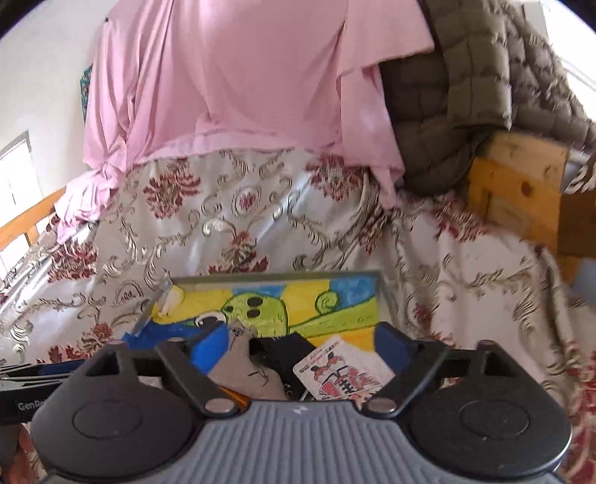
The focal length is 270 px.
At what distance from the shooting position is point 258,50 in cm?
69.6

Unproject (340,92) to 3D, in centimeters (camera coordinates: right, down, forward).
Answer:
(9.1, -39.0, 56.1)

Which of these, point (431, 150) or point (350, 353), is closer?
point (350, 353)

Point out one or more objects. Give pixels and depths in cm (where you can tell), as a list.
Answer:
- patterned sock (346, 376): 22.3 cm
- beige sock (242, 372): 21.9 cm
- cardboard box (577, 223)

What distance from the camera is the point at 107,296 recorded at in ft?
1.351

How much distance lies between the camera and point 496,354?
7.2cm

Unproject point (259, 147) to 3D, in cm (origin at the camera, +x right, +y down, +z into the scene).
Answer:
(-10.2, -26.2, 61.5)

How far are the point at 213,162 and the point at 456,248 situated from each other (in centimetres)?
52.9

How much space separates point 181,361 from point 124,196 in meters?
0.668

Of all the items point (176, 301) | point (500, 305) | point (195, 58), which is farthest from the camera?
point (195, 58)

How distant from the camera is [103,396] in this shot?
0.159 ft

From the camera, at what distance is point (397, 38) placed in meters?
0.438

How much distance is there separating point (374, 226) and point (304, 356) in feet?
1.082

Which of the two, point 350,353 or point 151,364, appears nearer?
point 151,364

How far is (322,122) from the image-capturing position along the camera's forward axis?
786 mm

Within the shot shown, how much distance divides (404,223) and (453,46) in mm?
395

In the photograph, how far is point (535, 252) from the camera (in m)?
0.268

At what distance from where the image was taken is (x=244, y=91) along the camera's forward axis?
74.8 cm
